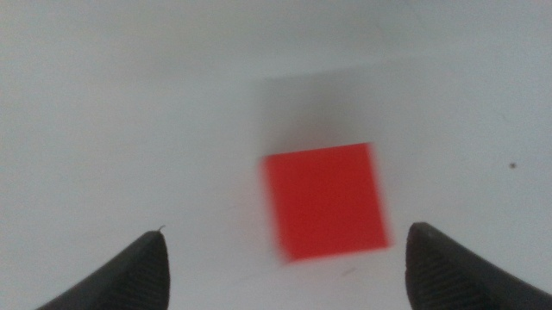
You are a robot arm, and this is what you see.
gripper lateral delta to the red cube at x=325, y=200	Right: 1.9 cm.
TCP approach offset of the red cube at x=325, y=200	6.5 cm.
